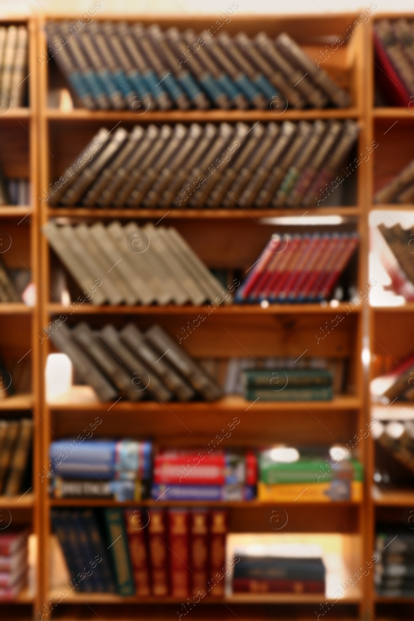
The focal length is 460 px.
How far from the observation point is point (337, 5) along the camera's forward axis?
197cm

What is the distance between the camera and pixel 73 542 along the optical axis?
1670 millimetres

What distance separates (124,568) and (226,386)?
0.77m

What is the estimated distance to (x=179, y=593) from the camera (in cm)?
168

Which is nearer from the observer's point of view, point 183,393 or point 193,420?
point 183,393

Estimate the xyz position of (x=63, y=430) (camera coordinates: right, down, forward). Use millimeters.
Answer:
(-601, 504, 1914)

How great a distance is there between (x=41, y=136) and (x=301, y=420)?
1509 millimetres

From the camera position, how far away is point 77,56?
64.6 inches

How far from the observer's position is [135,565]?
1.67 m

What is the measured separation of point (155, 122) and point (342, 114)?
26.9 inches

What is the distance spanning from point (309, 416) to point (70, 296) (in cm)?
111

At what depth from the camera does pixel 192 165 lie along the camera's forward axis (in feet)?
5.39

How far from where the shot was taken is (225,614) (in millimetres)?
1735

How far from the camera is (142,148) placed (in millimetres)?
1641

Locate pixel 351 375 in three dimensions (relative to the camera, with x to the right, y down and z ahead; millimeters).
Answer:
(585, 261, 1851)

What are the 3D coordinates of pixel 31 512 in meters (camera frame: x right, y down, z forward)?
(-0.75, 0.86, 1.95)

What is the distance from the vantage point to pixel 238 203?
1657 mm

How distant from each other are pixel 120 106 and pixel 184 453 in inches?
51.1

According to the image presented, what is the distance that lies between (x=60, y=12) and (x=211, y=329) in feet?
4.28
